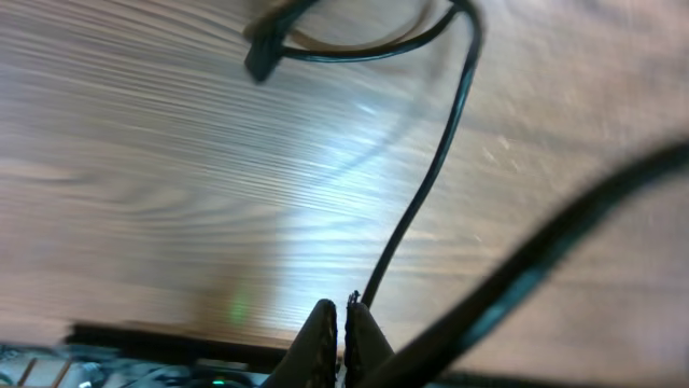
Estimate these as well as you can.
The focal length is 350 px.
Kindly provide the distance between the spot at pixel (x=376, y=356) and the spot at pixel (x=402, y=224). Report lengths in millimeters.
180 mm.
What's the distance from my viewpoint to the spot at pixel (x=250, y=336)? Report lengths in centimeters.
35.2 cm.
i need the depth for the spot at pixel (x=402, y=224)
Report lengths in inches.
9.4 in.
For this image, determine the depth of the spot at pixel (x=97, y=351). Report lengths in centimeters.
33.2 cm.
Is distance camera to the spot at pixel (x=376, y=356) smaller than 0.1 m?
Yes.
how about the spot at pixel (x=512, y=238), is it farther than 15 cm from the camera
Yes.
